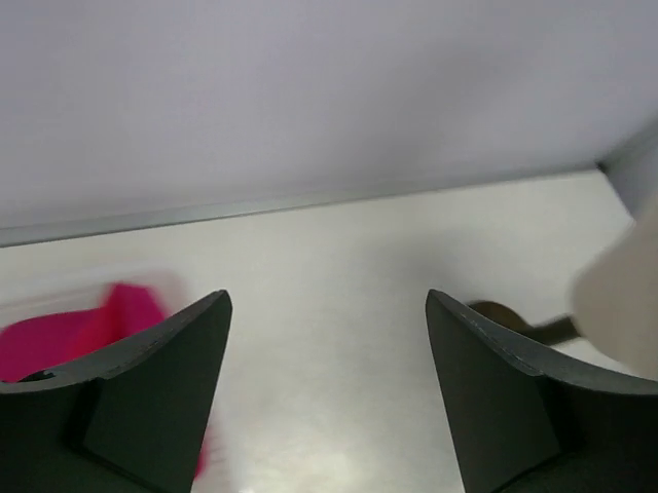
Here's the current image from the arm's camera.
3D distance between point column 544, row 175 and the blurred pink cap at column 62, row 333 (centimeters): 82.0
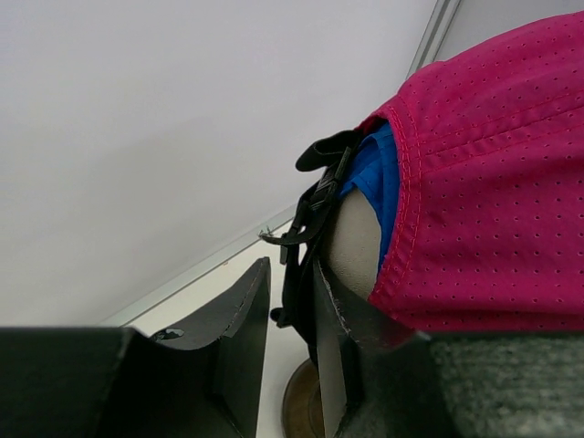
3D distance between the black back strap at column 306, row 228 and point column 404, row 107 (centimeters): 5.4
